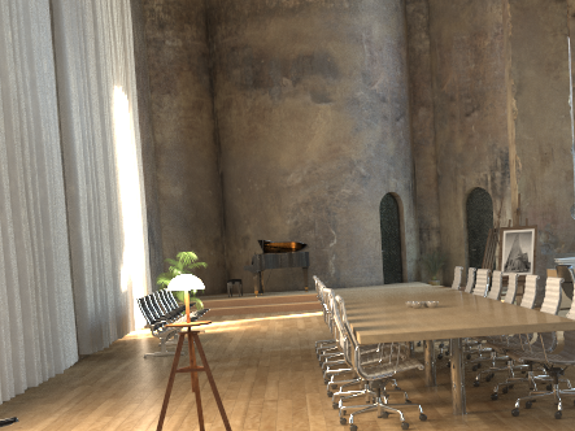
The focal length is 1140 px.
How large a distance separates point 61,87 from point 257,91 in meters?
12.2

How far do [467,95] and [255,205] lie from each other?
5.95 m

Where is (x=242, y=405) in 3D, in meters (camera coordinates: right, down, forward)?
(-0.42, 1.74, 10.39)

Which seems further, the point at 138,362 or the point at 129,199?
the point at 129,199

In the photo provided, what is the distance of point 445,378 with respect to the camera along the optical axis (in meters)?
11.4

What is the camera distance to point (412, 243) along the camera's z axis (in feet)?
95.3

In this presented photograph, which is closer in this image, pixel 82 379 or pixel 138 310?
pixel 82 379

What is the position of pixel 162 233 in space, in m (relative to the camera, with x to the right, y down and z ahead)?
(-2.99, 0.45, 28.01)

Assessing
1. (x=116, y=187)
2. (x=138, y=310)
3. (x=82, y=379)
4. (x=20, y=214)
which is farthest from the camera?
(x=138, y=310)

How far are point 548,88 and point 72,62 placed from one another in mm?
9169

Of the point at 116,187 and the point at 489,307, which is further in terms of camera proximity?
the point at 116,187

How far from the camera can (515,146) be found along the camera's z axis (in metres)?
21.3

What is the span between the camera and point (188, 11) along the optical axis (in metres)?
28.9

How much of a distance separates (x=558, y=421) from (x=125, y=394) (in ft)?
17.0

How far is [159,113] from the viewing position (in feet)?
92.4

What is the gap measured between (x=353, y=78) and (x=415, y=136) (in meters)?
2.77

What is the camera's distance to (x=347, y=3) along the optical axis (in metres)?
28.1

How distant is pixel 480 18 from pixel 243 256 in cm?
825

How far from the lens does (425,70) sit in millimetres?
29826

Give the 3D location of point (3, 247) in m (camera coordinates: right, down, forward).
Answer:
(-2.86, 0.34, 11.81)

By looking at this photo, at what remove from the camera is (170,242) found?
2808cm

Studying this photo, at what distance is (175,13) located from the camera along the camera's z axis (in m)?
28.6

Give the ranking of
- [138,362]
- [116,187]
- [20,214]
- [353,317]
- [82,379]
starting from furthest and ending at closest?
[116,187]
[138,362]
[82,379]
[20,214]
[353,317]
